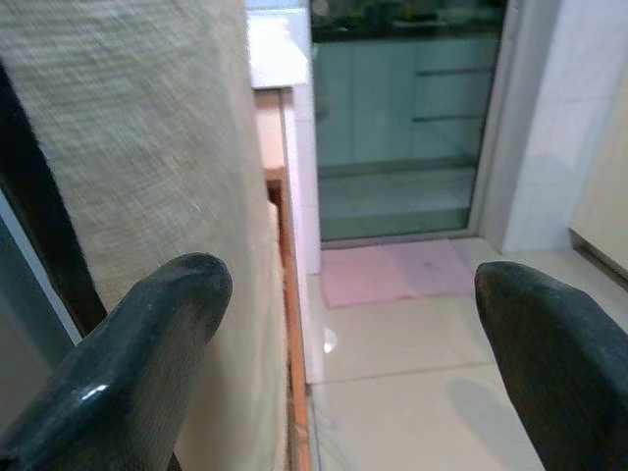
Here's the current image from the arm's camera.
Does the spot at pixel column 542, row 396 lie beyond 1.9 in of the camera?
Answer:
Yep.
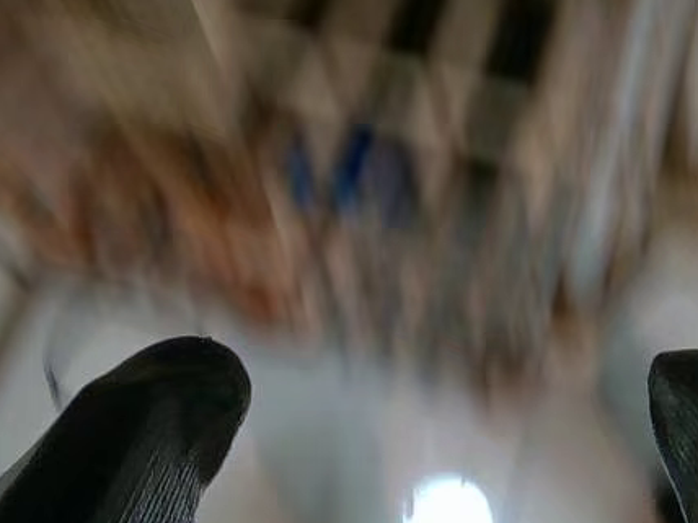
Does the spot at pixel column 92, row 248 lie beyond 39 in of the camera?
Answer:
Nope.
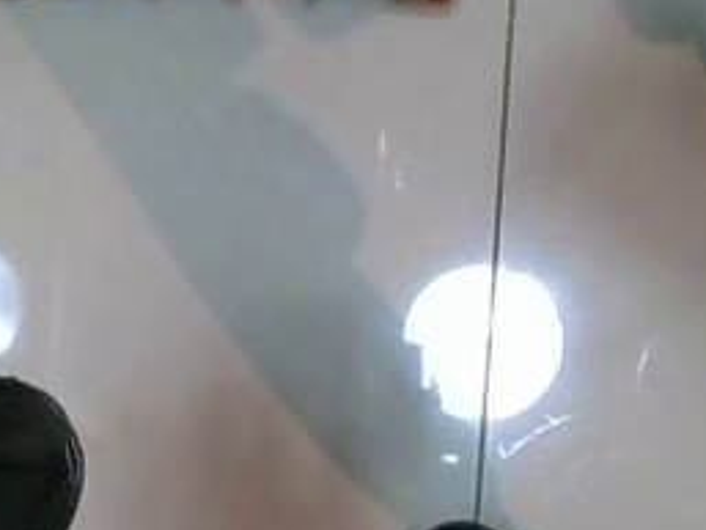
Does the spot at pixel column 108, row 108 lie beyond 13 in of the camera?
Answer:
Yep.
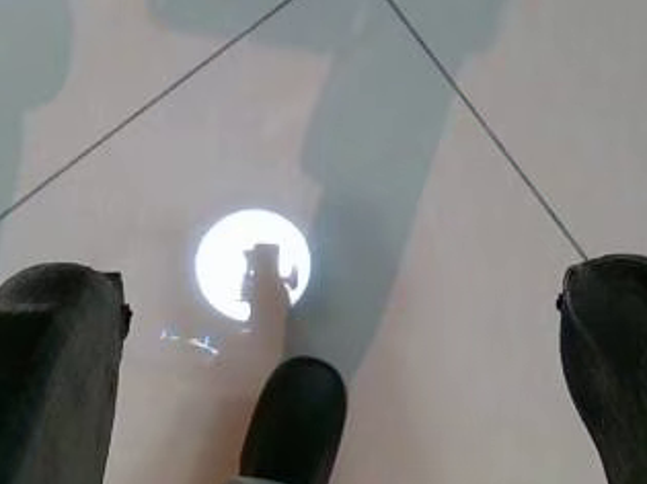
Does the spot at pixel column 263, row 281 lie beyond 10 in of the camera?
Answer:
Yep.
